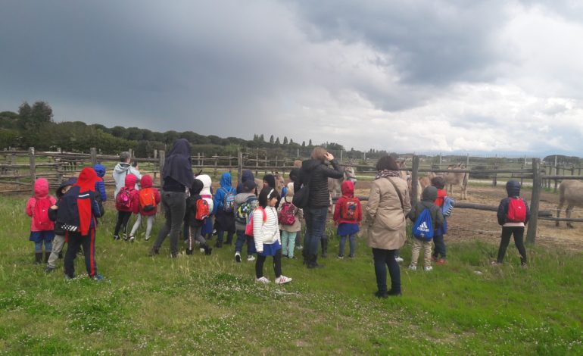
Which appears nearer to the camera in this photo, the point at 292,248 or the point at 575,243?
the point at 292,248

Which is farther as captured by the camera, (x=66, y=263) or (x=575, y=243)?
(x=575, y=243)

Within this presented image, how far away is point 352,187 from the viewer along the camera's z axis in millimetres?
6734

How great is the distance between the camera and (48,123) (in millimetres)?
52312

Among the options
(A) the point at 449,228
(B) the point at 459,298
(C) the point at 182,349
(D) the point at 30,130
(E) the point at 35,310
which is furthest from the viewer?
(D) the point at 30,130

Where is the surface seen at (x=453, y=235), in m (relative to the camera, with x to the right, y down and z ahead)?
(4.13, 1.46, 8.81)

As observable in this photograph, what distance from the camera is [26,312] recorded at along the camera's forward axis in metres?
3.95

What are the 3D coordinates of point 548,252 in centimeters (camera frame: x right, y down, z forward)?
(498, 145, 669)

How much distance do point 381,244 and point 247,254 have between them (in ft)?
9.64

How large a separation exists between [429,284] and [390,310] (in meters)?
1.30

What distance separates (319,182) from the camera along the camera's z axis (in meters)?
6.02

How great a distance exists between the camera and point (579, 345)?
358 cm

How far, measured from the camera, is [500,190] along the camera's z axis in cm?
2100

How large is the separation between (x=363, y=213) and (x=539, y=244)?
4.70 meters

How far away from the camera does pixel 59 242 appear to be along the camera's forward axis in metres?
5.21

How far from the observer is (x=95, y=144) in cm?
4434

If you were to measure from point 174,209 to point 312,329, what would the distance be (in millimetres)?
3396

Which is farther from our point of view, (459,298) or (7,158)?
(7,158)

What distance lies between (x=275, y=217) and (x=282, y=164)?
2582 cm

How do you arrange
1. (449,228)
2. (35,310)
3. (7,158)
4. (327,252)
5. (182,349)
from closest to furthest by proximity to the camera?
(182,349), (35,310), (327,252), (449,228), (7,158)

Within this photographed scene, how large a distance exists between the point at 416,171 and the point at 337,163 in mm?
3233

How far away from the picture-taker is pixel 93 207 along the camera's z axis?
5090mm

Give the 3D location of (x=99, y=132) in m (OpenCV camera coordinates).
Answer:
(-28.53, -6.81, 51.31)
